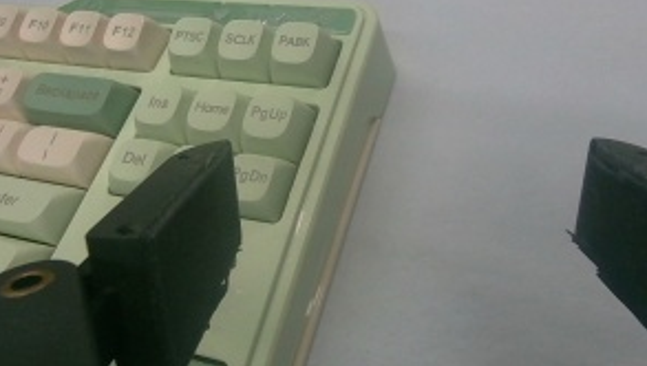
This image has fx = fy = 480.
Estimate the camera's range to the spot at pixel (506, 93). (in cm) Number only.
17.3
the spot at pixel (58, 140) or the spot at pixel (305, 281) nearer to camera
spot at pixel (305, 281)
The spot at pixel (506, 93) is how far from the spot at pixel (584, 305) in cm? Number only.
8.1
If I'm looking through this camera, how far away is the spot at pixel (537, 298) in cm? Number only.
13.5
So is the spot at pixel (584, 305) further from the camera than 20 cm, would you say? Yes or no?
no
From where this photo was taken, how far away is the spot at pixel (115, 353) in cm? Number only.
7.3
